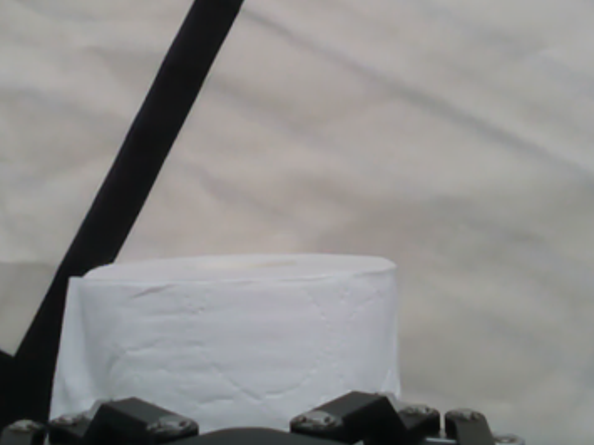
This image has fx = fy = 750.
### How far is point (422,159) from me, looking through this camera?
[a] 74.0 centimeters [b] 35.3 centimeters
b

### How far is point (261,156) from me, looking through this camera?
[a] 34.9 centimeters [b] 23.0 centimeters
a

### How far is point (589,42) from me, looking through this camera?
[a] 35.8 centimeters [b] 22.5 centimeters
a

